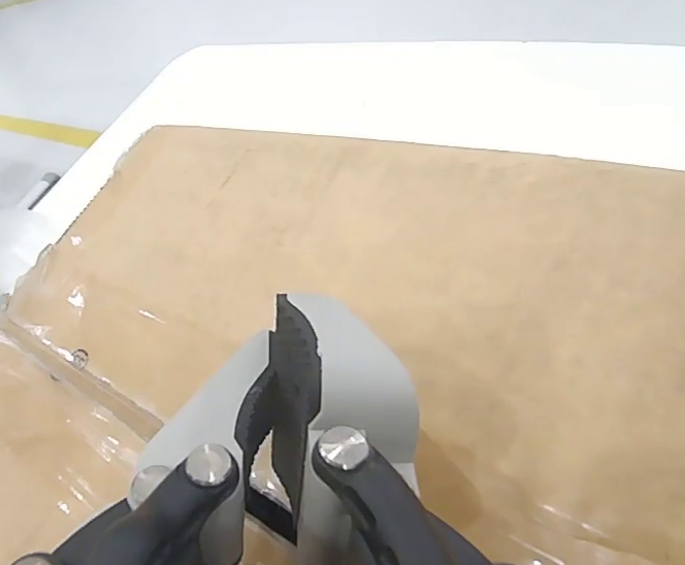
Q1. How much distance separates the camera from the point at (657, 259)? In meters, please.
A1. 0.12 meters

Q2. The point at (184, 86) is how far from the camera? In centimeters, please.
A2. 63 centimeters

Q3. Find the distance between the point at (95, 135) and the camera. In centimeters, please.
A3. 206 centimeters

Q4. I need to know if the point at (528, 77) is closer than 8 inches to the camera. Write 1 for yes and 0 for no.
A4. 0

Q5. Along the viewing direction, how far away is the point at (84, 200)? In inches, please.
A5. 22 inches

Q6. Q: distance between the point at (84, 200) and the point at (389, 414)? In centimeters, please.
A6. 58 centimeters

